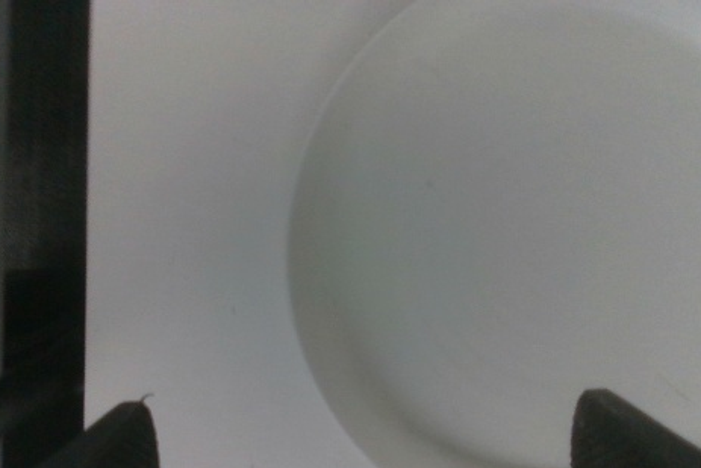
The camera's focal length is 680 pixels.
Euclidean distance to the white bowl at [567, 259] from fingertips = 130 mm
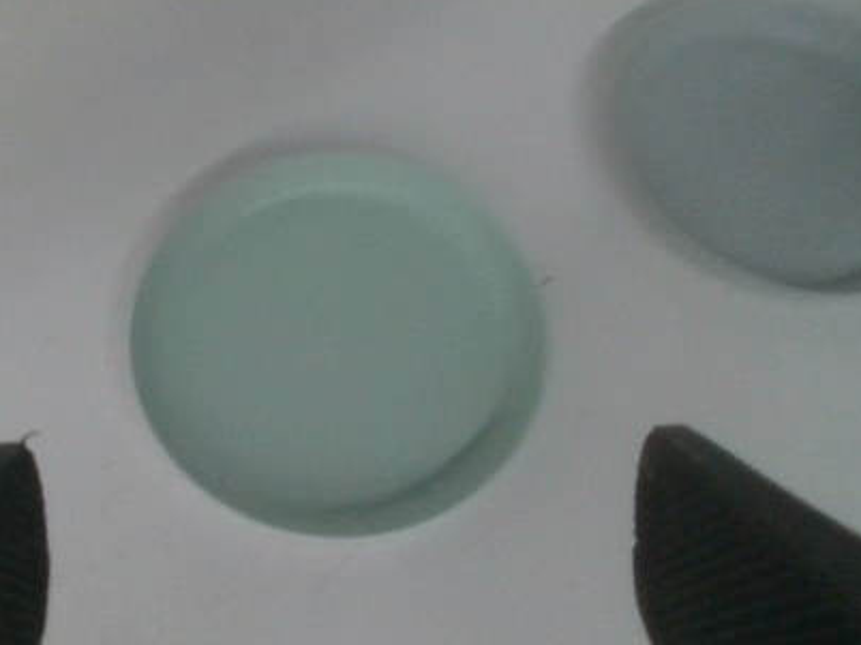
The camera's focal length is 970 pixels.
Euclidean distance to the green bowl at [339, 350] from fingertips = 329 mm
